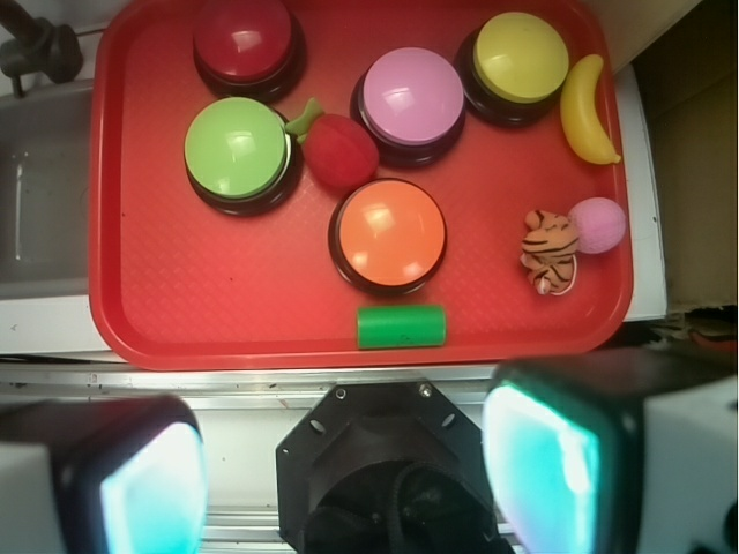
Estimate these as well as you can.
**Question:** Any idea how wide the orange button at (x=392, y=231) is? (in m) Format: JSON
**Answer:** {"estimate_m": 0.07}

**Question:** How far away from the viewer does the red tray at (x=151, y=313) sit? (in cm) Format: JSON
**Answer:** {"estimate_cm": 29}

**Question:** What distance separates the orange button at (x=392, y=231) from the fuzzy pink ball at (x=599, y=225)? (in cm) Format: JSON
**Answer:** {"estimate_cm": 15}

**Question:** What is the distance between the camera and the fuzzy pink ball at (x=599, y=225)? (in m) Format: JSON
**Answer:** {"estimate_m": 0.26}

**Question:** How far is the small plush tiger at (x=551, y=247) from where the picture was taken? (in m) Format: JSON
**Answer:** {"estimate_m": 0.25}

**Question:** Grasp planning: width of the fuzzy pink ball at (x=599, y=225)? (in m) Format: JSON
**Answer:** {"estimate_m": 0.04}

